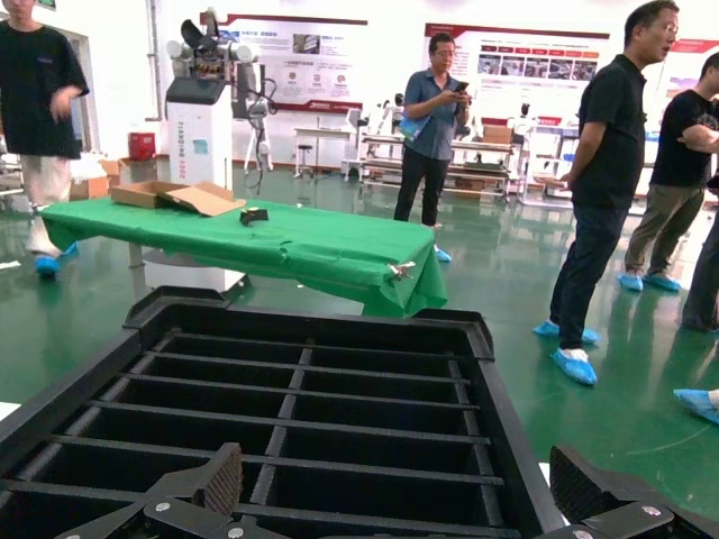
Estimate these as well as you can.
The black container at (327, 393) from the point at (463, 339), distance?
(A) 14 cm
(B) 7 cm
(C) 29 cm
(D) 3 cm
A
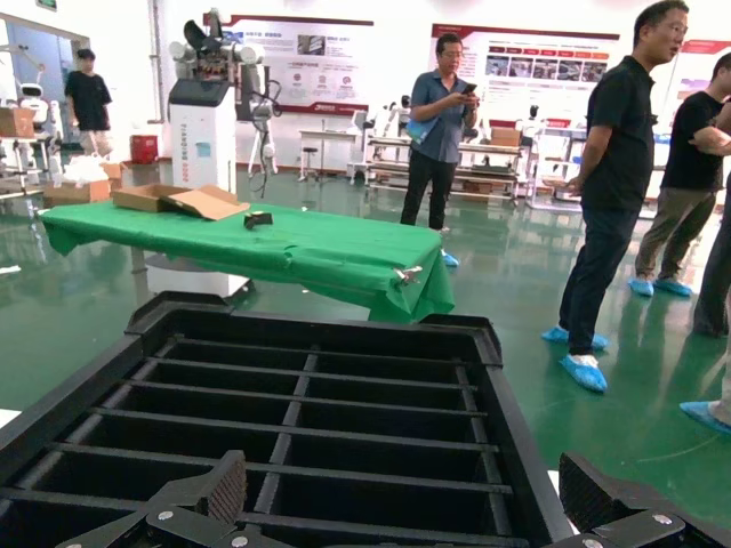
The green-covered table at (251, 251) from the container at (308, 400), distance?
(A) 176 cm
(B) 21 cm
(C) 43 cm
(D) 87 cm
D
